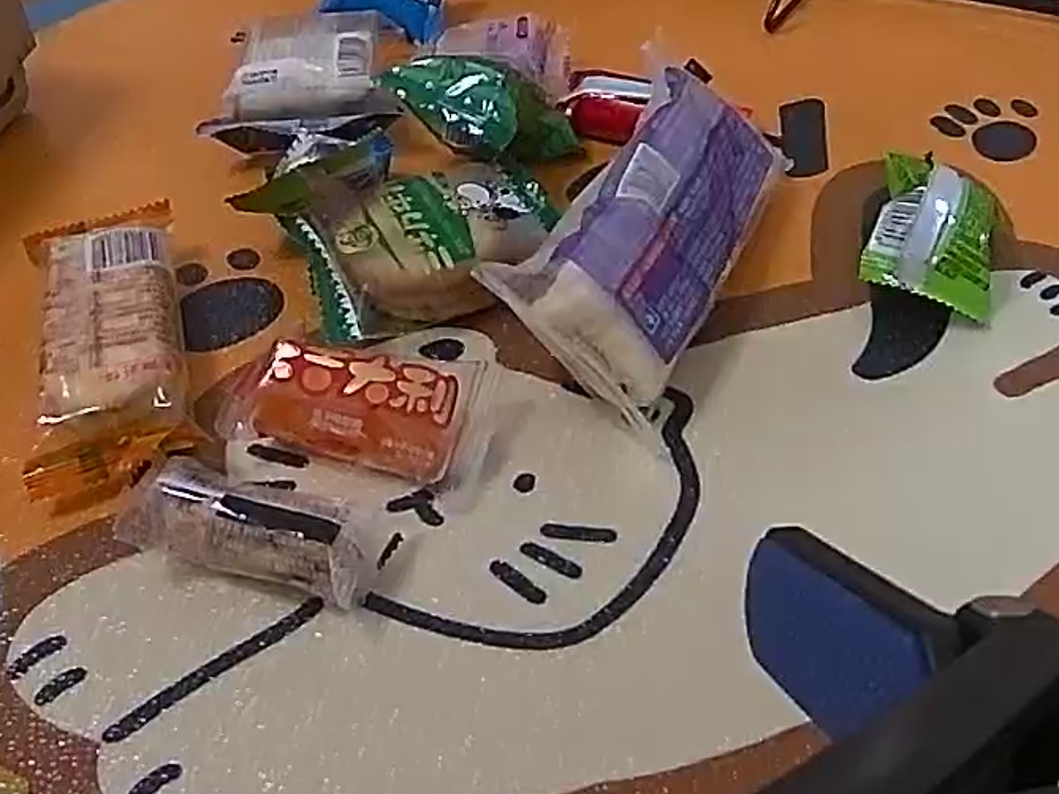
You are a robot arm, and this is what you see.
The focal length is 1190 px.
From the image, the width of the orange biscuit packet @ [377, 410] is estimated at 3.0cm.
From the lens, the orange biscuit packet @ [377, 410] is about 29.9cm away.
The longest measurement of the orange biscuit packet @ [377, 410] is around 6.1cm.
